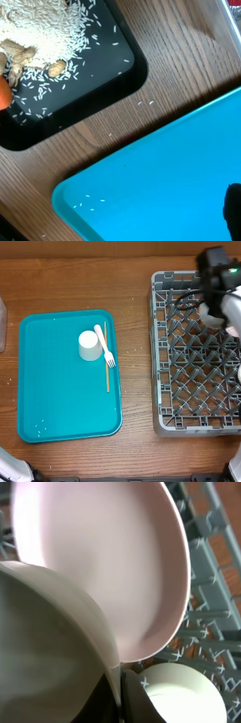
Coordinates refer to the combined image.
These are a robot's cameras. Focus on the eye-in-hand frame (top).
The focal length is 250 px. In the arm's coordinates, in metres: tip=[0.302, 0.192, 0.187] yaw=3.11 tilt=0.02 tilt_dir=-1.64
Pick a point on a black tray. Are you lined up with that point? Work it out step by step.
Black tray: pixel (116, 59)
Where the gripper would land: (108, 61)
Error right in the picture ≈ 0.008 m
Error up in the picture ≈ 0.003 m
Picture right, in the arm's axes = (cos(yaw), sin(yaw)) = (cos(3.11), sin(3.11)) = (-1.000, 0.032)
Picture up, in the arm's axes = (-sin(yaw), cos(yaw)) = (-0.032, -1.000)
Move = error right · picture right + error up · picture up = 0.008 · (-1.000, 0.032) + 0.003 · (-0.032, -1.000) = (-0.008, -0.003) m
Goal = tip + move = (0.302, 0.192) + (-0.008, -0.003) = (0.294, 0.189) m
Distance to move = √((-0.008)² + (-0.003)²) = 0.009 m
Lined up (within 0.02 m)? 0.009 < 0.02, so yes
